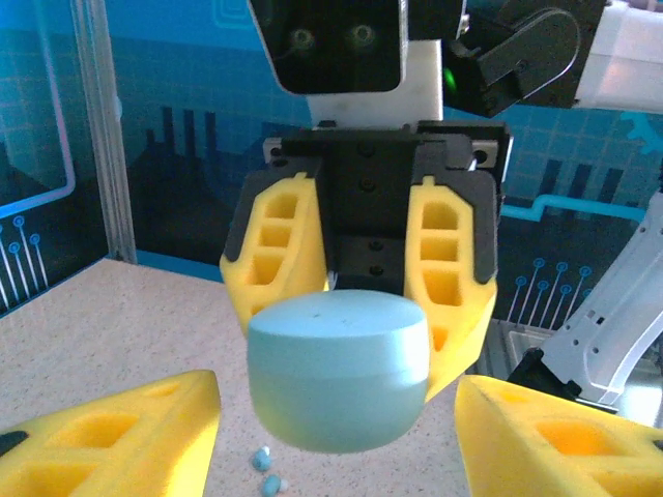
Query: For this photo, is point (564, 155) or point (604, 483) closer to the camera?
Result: point (604, 483)
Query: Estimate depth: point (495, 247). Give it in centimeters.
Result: 11.5
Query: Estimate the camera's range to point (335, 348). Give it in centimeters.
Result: 7.1
